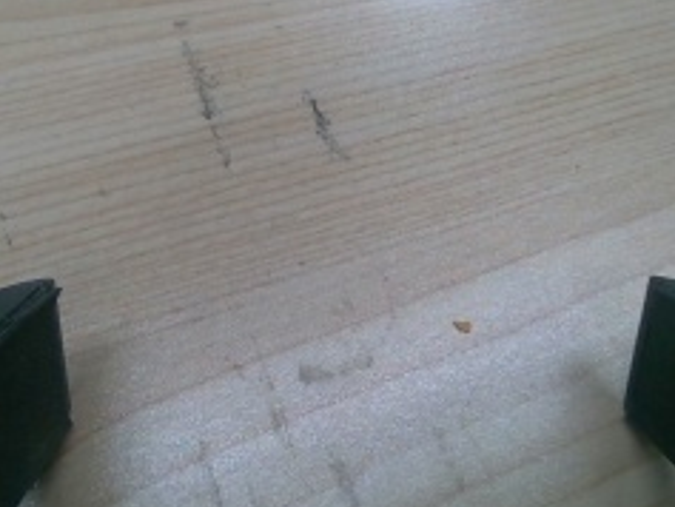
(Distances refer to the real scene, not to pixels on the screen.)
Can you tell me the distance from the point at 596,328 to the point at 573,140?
4.0cm

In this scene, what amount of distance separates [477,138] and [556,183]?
0.058 ft

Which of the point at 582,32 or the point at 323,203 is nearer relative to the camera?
the point at 323,203

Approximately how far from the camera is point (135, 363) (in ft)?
0.328

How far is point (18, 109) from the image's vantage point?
0.404 feet

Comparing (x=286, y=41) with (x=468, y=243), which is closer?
(x=468, y=243)

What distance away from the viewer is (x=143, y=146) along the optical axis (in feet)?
0.397

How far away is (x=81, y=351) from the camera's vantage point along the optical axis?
0.100m

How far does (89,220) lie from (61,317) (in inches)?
0.78

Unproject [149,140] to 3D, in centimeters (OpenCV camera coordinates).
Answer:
(-3.8, -2.3, 12.2)

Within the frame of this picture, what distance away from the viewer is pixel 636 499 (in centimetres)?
9.6

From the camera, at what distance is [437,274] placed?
0.367 feet

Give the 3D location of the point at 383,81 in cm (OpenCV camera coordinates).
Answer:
(0.9, -3.6, 13.3)

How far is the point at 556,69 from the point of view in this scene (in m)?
0.138

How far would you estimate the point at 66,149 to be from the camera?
119 millimetres

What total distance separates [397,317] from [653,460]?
4.5cm

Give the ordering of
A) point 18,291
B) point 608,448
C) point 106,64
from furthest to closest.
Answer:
1. point 106,64
2. point 608,448
3. point 18,291

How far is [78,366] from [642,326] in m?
0.086

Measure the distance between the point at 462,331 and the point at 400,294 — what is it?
0.012 meters

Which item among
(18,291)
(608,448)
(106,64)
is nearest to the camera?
(18,291)

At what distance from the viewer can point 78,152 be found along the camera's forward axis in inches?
4.69

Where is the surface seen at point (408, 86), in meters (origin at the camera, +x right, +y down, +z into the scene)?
(0.015, -0.035, 0.132)

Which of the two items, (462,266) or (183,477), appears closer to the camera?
(183,477)
